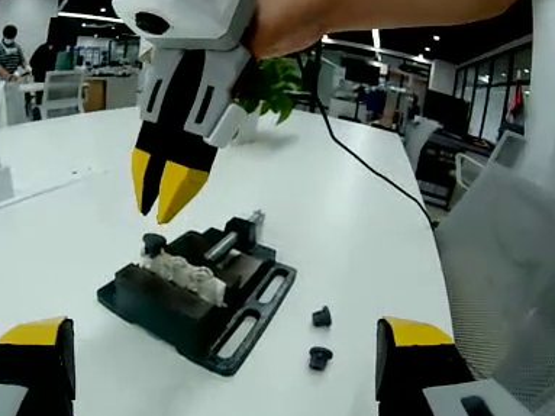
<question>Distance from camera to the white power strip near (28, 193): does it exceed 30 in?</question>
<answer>No</answer>
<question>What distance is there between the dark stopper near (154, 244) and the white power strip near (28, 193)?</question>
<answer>12.7 in</answer>
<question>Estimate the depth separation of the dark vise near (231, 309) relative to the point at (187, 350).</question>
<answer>1.6 in</answer>
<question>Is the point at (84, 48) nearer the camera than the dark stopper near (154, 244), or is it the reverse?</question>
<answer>The dark stopper near (154, 244)</answer>
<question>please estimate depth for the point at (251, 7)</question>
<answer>6.7 in</answer>
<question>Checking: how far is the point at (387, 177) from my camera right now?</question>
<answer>29.9 in</answer>
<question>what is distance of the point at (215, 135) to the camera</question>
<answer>7.3 in</answer>
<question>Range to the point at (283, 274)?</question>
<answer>12.5 in</answer>
